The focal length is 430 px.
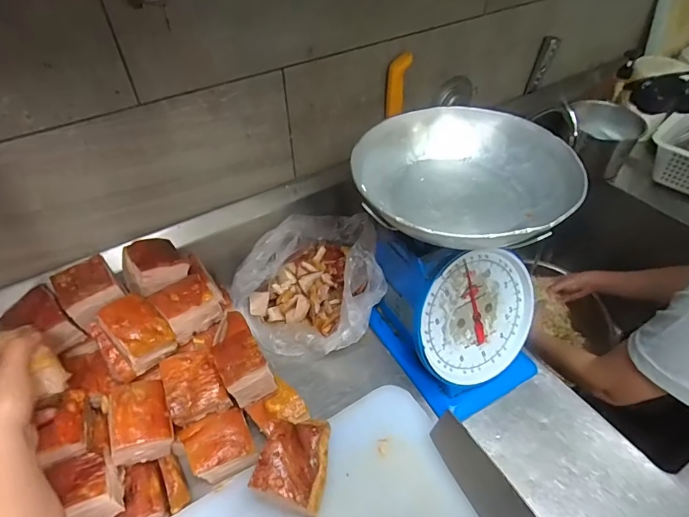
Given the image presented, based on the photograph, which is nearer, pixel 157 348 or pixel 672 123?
pixel 157 348

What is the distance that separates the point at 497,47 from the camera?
853 mm

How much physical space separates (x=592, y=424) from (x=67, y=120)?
794mm

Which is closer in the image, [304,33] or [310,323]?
[304,33]

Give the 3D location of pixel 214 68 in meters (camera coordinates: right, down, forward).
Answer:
(-0.173, -0.252, 0.568)

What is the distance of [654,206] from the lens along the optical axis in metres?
0.947

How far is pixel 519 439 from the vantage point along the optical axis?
597 mm

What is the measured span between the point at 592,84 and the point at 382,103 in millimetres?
636

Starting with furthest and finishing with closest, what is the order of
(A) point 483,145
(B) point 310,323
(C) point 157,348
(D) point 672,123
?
(D) point 672,123 > (B) point 310,323 > (A) point 483,145 > (C) point 157,348

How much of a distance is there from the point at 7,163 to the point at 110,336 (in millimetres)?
236

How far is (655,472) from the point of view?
0.559m

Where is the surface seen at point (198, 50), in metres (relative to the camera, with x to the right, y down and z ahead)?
(-0.186, -0.265, 0.545)

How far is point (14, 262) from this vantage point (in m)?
0.580

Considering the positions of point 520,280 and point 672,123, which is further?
point 672,123

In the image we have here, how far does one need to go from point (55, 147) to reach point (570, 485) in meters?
0.775

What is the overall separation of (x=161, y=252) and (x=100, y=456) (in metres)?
0.266

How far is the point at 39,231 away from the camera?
0.575 meters

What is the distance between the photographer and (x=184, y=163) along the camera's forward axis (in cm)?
62.6

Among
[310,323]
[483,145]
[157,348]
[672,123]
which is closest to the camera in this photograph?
[157,348]

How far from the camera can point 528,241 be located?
1.449 feet

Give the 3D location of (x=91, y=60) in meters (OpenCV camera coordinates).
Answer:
(-0.288, -0.226, 0.488)

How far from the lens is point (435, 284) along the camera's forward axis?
1.836 feet

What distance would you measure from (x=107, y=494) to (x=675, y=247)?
114.7 cm
